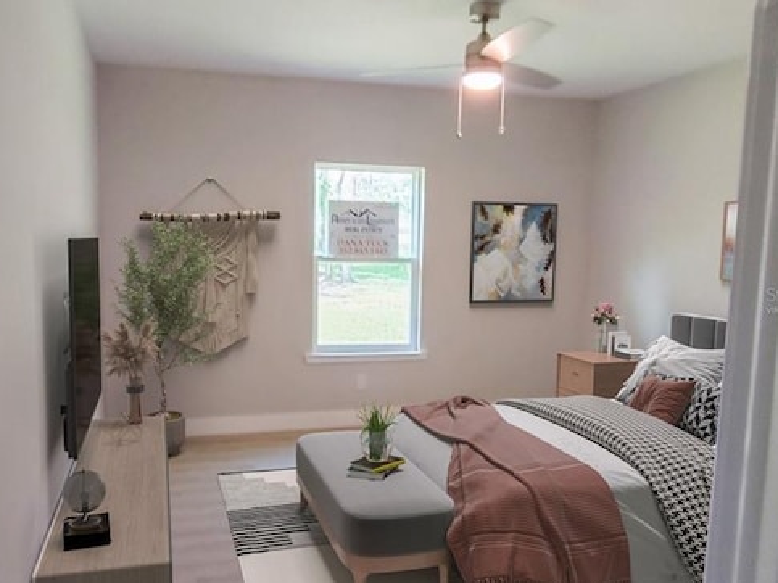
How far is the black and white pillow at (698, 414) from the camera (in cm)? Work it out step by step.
Edge pixels: (705, 382), (699, 440)
Real size ≈ 28.9 cm
Size in the image = sqrt((705 - 699)^2 + (440 - 382)^2) = 58 px
Focal length ≈ 620 px
Distance = focal length * real size / size in the image = 620 * 28.9 / 58 = 308.9 cm
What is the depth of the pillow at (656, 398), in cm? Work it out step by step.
Edge pixels: (638, 384), (690, 406)
Real size ≈ 29.6 cm
Size in the image = sqrt((690 - 638)^2 + (406 - 384)^2) = 56 px
Distance = focal length * real size / size in the image = 620 * 29.6 / 56 = 327.7 cm
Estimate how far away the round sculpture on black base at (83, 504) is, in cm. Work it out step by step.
Edge pixels: (81, 468), (86, 549)
Real size ≈ 27.1 cm
Size in the image = sqrt((86 - 81)^2 + (549 - 468)^2) = 81 px
Distance = focal length * real size / size in the image = 620 * 27.1 / 81 = 207.4 cm
